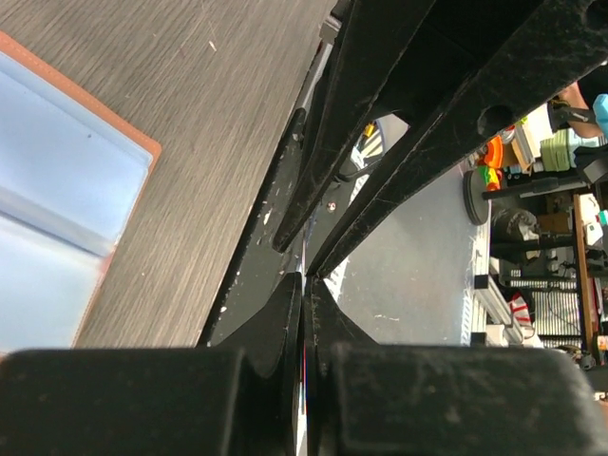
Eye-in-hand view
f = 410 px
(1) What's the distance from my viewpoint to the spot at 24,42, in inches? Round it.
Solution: 9 in
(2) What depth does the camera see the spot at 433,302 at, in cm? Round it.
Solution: 60 cm
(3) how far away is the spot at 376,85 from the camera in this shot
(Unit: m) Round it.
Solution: 0.11 m
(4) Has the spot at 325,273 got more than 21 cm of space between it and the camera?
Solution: no
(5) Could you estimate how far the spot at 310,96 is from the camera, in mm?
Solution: 433 mm
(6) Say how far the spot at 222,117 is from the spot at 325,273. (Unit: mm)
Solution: 225 mm
